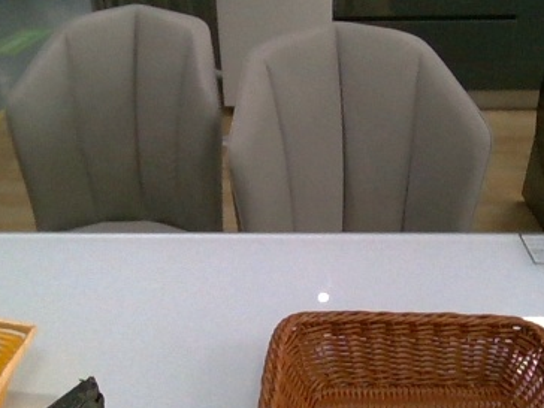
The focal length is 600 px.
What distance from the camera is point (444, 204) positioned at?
104.1 centimetres

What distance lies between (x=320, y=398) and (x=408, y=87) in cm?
65.5

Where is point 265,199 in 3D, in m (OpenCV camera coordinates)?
(-0.011, -0.006, 1.041)

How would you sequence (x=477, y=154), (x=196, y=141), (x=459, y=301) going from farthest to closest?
(x=196, y=141)
(x=477, y=154)
(x=459, y=301)

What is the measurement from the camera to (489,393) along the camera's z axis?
0.544 meters

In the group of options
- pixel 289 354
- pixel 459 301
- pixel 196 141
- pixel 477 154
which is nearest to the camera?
pixel 289 354

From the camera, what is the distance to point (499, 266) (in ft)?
2.522

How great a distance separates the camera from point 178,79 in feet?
3.881

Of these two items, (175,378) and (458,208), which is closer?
(175,378)

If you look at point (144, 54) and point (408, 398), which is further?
point (144, 54)

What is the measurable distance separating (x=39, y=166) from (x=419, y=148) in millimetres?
782

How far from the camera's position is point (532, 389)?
0.506 metres

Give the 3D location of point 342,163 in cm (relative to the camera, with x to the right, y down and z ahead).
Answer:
(13.0, -7.2, 109.0)

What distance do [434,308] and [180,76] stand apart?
72.0cm

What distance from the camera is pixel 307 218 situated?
44.35 inches

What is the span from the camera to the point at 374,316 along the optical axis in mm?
537

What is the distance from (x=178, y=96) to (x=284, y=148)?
0.257m

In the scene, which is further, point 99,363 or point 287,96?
point 287,96

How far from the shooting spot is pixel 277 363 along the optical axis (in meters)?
0.491

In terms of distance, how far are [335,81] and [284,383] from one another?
2.218 feet

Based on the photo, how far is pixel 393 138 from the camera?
3.480 feet

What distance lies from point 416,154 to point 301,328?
60.3 centimetres

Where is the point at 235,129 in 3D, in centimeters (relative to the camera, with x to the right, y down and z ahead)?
(-5.9, -12.1, 100.0)
